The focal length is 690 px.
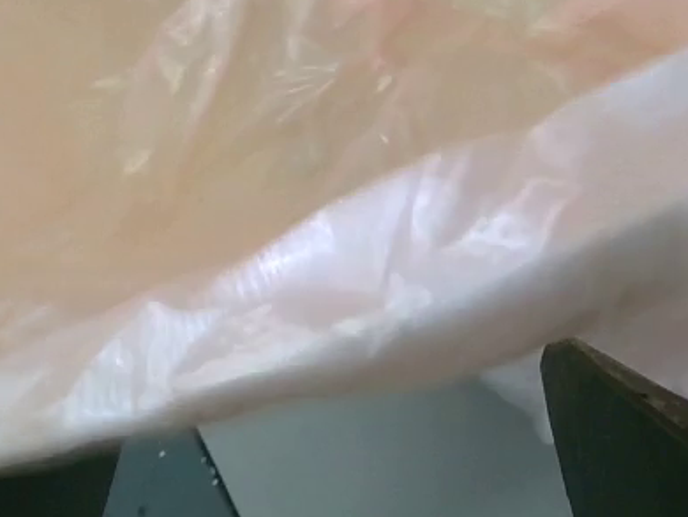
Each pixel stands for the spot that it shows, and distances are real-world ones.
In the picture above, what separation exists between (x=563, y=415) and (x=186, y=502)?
0.245m

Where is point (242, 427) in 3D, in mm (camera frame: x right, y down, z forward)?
(-48, 81, 331)

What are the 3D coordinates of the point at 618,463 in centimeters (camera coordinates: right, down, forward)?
(4.4, 3.3, 11.0)

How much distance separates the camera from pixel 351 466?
31.5 cm

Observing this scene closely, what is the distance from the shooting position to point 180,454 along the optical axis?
1.107ft

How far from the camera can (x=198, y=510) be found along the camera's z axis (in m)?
0.332

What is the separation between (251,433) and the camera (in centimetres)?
33.0

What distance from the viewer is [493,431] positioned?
299mm

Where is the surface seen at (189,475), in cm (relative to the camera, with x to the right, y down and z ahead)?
(-7.5, 10.5, 33.5)

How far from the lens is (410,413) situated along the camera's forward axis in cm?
30.9

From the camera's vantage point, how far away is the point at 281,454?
325 mm

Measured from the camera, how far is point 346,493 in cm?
31.5

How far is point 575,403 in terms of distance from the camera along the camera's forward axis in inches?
5.14
